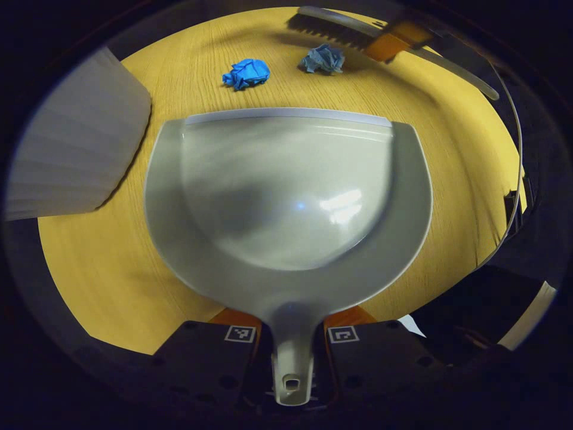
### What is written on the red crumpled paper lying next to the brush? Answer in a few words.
The crumpled pieces are blue, not red.

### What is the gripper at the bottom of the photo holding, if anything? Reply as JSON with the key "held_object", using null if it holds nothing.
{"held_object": "dustpan"}

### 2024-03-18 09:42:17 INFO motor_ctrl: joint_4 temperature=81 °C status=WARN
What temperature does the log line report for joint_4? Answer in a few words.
81 °C

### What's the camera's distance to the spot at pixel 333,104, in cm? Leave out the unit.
14.8

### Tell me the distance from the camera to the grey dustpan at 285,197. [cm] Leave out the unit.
13.7

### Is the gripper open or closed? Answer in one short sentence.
The gripper is closed around a handle.

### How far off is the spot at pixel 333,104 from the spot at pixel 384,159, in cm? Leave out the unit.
7.7

